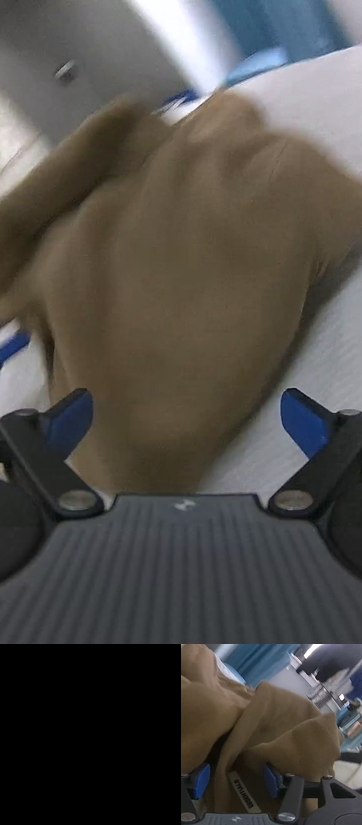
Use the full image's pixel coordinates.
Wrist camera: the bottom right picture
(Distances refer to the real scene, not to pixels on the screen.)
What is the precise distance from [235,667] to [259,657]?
359 mm

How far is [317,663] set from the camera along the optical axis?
137.7 centimetres

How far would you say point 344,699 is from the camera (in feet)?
6.11

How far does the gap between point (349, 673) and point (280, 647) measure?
951 mm

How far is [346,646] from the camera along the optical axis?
127.9 centimetres

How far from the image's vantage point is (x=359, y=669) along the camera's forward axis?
1.75 metres

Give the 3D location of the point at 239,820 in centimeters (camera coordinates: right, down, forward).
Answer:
(-1.1, 3.4, 6.0)

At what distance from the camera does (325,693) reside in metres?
1.98

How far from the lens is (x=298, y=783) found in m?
0.10

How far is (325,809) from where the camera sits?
2.67 inches

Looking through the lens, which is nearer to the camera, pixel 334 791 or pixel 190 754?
pixel 334 791

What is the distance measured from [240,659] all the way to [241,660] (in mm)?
26

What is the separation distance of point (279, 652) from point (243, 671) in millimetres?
566

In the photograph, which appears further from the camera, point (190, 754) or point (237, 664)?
point (237, 664)

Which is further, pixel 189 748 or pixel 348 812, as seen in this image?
pixel 189 748

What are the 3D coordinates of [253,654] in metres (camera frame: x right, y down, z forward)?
(-0.216, -1.087, 2.139)

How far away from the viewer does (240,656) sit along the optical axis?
2.11 meters
